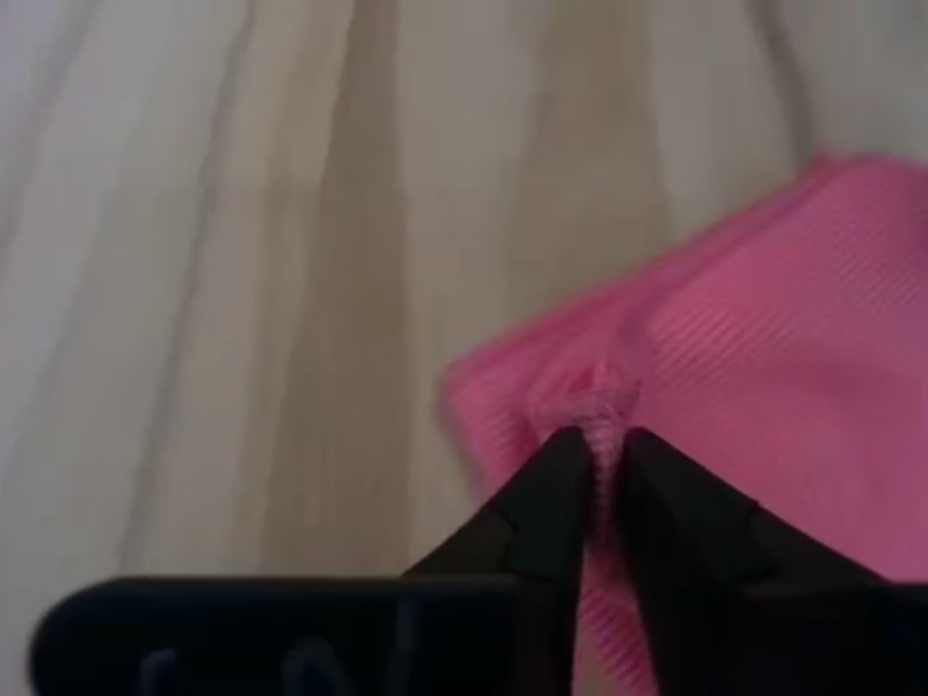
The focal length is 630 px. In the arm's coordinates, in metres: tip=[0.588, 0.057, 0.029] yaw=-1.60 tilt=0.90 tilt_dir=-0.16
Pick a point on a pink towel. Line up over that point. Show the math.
Pink towel: pixel (853, 358)
Where the gripper would land: (585, 506)
Error right in the picture ~ 0.060 m
Error up in the picture ~ 0.033 m
Picture right, in the arm's axes = (cos(yaw), sin(yaw)) = (cos(-1.60), sin(-1.60)) = (-0.029, -1.000)
Picture up, in the arm's axes = (-sin(yaw), cos(yaw)) = (1.000, -0.029)
Move = error right * picture right + error up * picture up = 0.060 * (-0.029, -1.000) + 0.033 * (1.000, -0.029) = (0.031, -0.061) m
Goal = tip + move = (0.588, 0.057) + (0.031, -0.061) = (0.619, -0.004) m
Distance to move = sqrt(0.031**2 + (-0.061)**2) = 0.068 m
Already lined up (within 0.02 m)? 0.068 >= 0.02, so no
